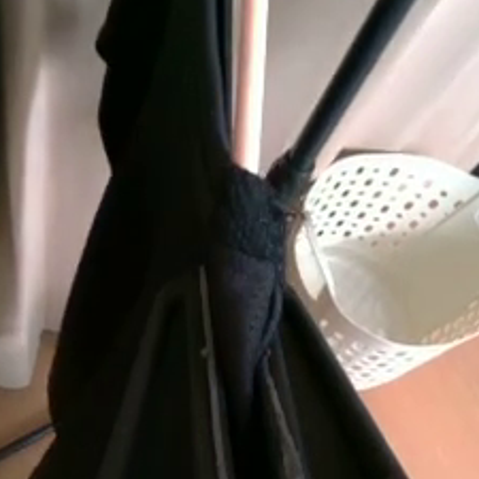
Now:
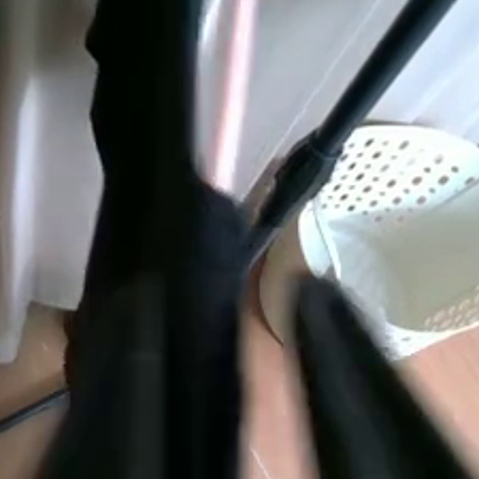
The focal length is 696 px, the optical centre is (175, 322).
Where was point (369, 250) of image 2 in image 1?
[367, 273]
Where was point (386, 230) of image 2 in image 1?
[382, 254]
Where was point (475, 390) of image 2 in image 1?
[476, 407]
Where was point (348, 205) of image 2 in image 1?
[344, 231]
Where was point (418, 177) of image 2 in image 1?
[409, 202]
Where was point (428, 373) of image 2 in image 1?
[427, 389]
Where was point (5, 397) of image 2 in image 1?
[17, 421]
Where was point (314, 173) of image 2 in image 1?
[293, 187]
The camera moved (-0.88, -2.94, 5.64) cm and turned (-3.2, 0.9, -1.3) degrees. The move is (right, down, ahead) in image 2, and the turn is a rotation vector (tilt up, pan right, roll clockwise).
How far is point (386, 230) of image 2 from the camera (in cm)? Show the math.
In image 1: (382, 254)
Lens distortion: small
Without the rotation = (382, 254) rotated by (3.2, -0.9, 1.3) degrees = (373, 220)
Shift in x = 373 - 386 = -13 px
Pixels from centre = 373 - 175 = 198 px
Depth = (focal length × move right - pixels from centre × move ahead) / shift = (696 × (-0.88) - 198 × 5.64) / (-13) = (-612.48 - 1116.72) / (-13) = -1729.2 / (-13) = 133.0 cm
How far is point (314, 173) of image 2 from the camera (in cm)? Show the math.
In image 1: (293, 187)
Lens distortion: small
Without the rotation = (293, 187) rotated by (3.2, -0.9, 1.3) degrees = (287, 149)
Shift in x = 287 - 314 = -27 px
Pixels from centre = 287 - 175 = 112 px
Depth = (focal length × move right - pixels from centre × move ahead) / shift = (696 × (-0.88) - 112 × 5.64) / (-27) = (-612.48 - 631.68) / (-27) = -1244.16 / (-27) = 46.1 cm
